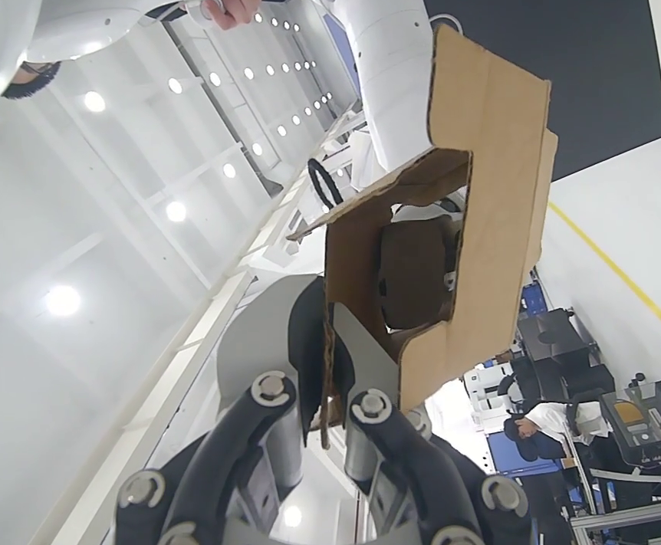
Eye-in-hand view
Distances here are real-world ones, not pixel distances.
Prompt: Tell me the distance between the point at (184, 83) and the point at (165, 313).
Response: ~5.00m.

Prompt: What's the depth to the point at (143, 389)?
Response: ~5.36m.

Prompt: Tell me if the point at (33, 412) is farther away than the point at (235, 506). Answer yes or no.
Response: Yes.

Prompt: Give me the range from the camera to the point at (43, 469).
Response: ~4.37m.

